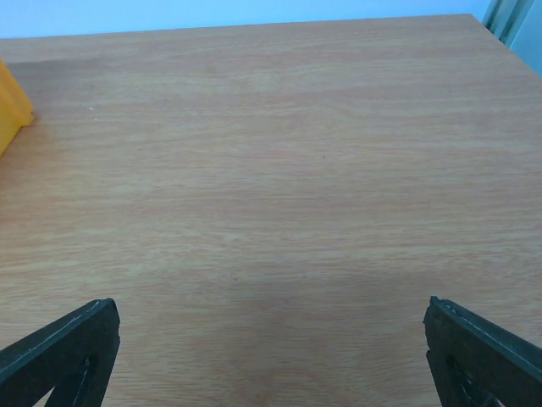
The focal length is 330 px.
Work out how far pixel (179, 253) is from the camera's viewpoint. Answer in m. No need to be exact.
0.19
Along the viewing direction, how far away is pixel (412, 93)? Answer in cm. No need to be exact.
29
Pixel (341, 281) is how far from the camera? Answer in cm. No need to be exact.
17
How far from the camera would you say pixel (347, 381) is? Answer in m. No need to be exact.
0.14
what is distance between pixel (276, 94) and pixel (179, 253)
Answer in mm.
170
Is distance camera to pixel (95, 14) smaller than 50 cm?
Yes.
